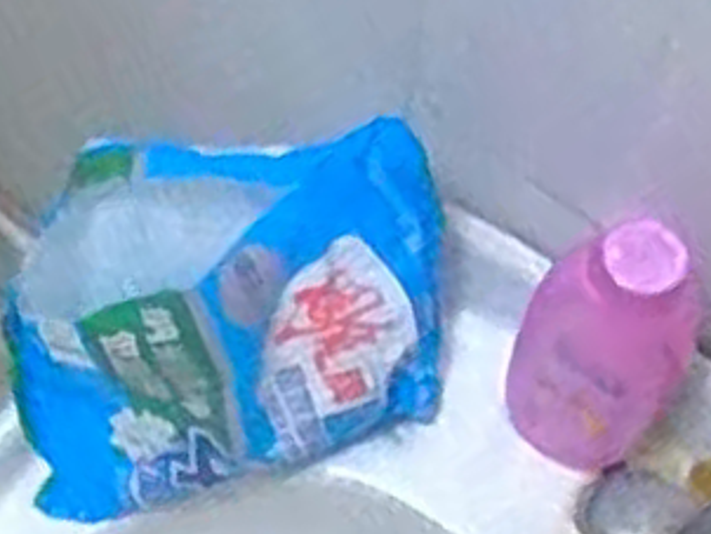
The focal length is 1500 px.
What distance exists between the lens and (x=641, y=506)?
633 millimetres

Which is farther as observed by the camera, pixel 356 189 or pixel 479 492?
pixel 479 492

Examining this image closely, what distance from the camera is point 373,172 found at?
1.889 feet

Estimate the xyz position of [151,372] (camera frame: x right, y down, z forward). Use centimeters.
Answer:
(-7.9, 4.1, 57.7)

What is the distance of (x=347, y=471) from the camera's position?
0.658 m

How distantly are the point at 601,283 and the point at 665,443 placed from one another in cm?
13.5

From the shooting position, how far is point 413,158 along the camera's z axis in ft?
1.912

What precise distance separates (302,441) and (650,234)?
174 millimetres

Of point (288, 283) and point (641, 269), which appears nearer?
point (641, 269)

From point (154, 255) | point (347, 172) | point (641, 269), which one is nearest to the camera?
point (641, 269)

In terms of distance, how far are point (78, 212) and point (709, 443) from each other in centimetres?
26.9

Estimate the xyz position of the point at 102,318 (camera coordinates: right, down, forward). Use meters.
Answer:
(-0.092, 0.019, 0.543)

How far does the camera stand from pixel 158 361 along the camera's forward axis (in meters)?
0.568

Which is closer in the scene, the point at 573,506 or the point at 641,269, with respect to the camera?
the point at 641,269

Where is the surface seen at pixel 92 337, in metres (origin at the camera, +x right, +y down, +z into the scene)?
(-0.097, 0.026, 0.549)

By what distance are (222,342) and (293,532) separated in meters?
0.186

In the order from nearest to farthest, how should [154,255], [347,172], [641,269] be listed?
[641,269] < [347,172] < [154,255]

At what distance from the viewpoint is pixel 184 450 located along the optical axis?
0.609 meters

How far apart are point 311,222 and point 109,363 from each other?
0.308 feet

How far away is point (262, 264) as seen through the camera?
55.9 centimetres

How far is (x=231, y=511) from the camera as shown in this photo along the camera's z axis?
0.717 meters

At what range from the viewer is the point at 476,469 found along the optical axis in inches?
25.73

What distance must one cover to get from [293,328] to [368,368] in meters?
0.039
